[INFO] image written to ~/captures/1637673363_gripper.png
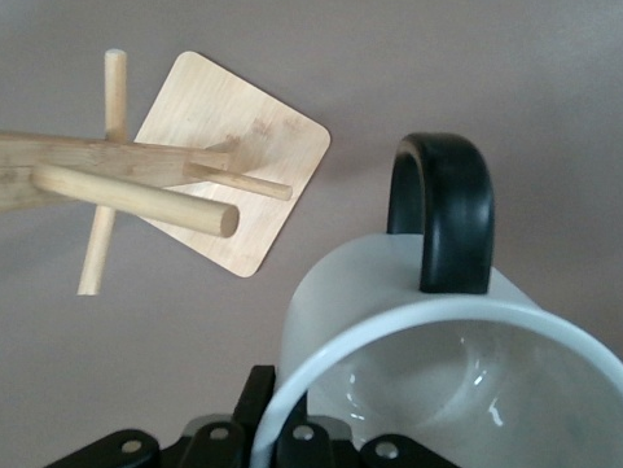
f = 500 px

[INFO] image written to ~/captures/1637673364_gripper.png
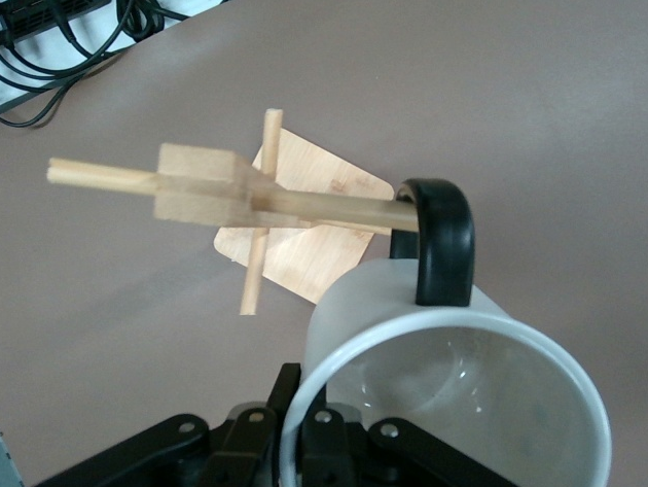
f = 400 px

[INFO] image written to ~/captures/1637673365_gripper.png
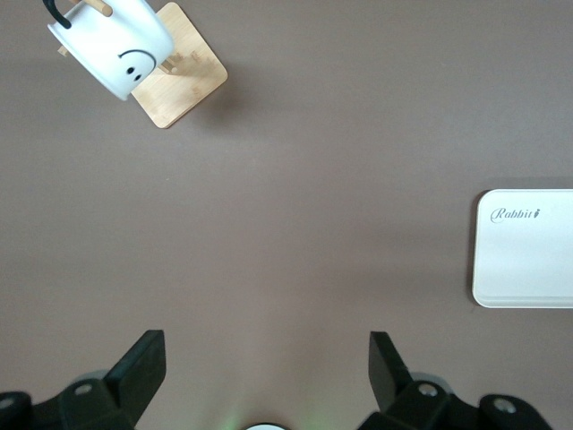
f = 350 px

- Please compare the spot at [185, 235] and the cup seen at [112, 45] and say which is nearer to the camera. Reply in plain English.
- The cup seen at [112, 45], I think.
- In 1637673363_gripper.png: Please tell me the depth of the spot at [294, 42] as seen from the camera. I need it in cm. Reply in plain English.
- Maybe 45.7 cm.
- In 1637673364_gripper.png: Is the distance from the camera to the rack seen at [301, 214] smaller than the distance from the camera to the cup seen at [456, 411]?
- Yep.
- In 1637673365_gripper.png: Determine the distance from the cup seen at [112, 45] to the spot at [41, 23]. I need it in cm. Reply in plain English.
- Around 43.2 cm.
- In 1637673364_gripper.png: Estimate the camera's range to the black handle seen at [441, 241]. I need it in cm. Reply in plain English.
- It's 11.6 cm away.
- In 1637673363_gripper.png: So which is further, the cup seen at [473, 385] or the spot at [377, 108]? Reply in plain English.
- The spot at [377, 108], it's more distant.
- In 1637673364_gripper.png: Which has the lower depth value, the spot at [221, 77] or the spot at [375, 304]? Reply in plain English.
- The spot at [375, 304] is nearer the lens.
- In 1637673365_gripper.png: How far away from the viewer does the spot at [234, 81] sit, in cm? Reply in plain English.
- 61.9 cm.
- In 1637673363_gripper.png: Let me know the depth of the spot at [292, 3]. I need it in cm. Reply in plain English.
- Close to 45.2 cm.
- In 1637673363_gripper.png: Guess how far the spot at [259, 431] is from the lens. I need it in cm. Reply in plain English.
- I'd say 11.9 cm.
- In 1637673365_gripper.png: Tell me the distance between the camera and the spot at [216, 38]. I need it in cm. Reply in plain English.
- About 61.0 cm from the camera.
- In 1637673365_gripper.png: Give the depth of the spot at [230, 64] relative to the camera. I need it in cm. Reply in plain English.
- Estimated at 61.5 cm.
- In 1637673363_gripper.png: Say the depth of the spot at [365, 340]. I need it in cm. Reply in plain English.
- Depth: 11.2 cm.
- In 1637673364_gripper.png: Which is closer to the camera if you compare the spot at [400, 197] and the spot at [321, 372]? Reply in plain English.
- Pretty sure it's the spot at [321, 372].
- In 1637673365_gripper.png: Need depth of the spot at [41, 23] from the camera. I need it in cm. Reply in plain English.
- It's roughly 61.8 cm from the lens.
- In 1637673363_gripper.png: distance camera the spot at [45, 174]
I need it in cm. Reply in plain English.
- It's 17.0 cm away.
